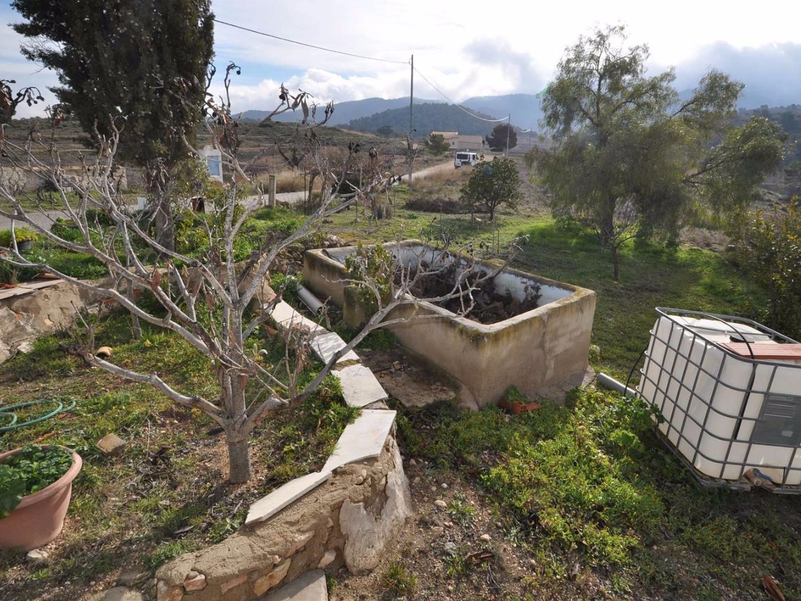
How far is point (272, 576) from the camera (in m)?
2.508
